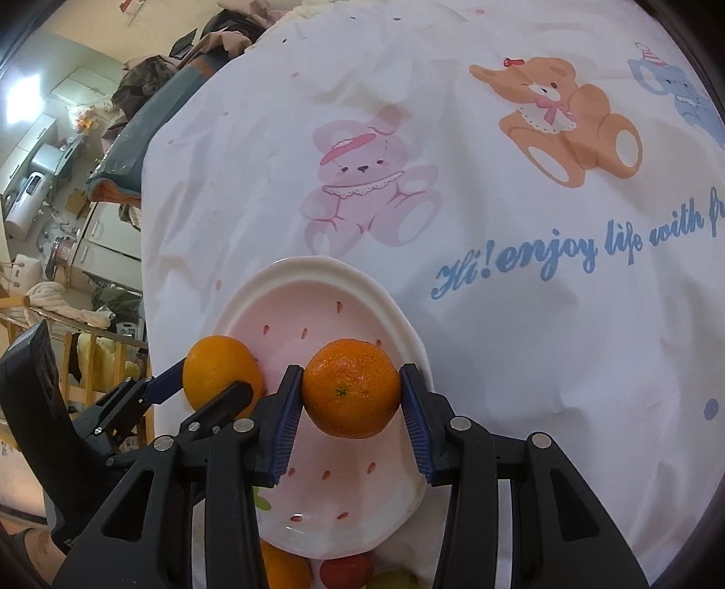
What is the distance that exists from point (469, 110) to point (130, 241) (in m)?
2.640

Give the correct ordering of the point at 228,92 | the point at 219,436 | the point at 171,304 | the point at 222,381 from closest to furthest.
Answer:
the point at 219,436, the point at 222,381, the point at 171,304, the point at 228,92

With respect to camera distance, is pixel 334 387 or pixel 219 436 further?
pixel 334 387

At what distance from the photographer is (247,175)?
0.277 metres

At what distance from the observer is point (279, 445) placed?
72mm

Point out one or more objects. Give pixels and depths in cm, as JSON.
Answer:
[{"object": "orange", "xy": [217, 369], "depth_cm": 15.7}, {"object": "cloth", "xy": [520, 340], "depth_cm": 10.2}]

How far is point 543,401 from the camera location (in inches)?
3.51

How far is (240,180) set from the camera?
0.282m

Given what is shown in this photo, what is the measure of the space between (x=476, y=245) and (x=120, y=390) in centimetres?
26.1

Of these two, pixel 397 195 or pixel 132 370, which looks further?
pixel 132 370

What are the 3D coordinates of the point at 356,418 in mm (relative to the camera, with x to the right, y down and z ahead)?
(2, 42, 94)

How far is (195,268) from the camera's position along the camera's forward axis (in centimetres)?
28.7

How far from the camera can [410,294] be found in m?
0.149

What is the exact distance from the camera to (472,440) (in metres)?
0.067

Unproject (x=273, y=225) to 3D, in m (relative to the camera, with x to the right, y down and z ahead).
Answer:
(-0.066, -0.065, 0.228)

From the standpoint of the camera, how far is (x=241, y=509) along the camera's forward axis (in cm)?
4.5

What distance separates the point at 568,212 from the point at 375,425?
0.447 feet

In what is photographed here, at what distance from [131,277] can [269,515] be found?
2471mm
